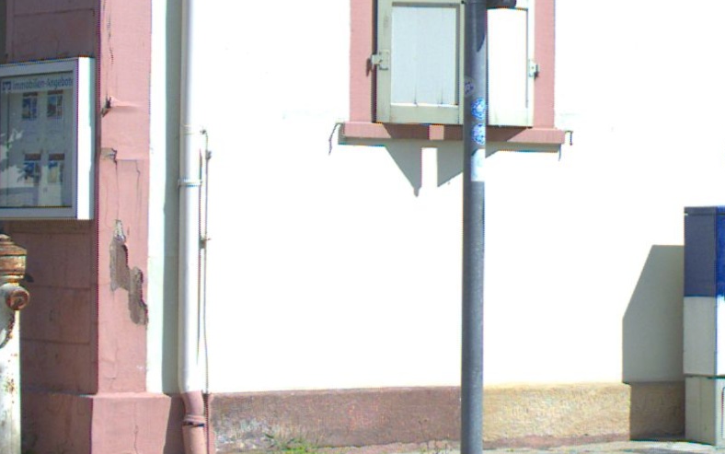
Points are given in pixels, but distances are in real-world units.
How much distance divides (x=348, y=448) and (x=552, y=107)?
2330 millimetres

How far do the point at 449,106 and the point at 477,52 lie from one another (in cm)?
34

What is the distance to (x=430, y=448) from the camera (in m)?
17.6

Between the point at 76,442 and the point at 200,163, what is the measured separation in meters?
1.61

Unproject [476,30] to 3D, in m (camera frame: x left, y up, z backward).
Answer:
(-0.63, 1.08, -17.49)

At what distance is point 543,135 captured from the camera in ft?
58.8

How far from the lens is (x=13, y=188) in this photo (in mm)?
20921

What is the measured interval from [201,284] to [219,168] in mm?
616

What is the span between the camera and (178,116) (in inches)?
658

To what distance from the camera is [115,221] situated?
16.6m

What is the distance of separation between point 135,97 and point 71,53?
611 mm

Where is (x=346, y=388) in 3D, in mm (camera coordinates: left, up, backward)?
(88, -876, -17272)

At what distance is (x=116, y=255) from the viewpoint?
16598 mm

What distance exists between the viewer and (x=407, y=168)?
689 inches

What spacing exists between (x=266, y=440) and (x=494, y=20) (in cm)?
266

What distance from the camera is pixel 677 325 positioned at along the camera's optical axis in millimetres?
18545

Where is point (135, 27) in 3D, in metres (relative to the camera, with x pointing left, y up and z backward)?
(1.19, 1.04, -16.60)

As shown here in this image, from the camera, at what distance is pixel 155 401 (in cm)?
1662
